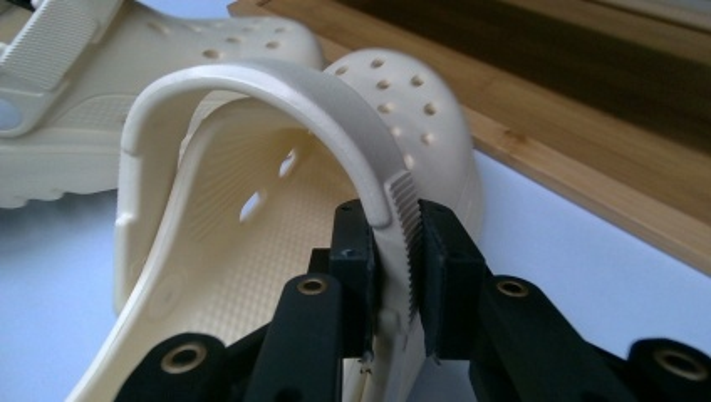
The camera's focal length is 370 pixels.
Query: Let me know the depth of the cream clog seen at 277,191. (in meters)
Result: 0.193 meters.
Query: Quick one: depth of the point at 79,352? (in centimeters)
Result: 17.9 centimeters.
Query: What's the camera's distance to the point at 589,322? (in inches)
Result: 6.4 inches.
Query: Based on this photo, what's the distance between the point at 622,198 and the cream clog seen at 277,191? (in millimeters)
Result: 182 millimeters.
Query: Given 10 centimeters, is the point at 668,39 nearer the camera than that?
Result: No.
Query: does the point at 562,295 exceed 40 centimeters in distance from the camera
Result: No.
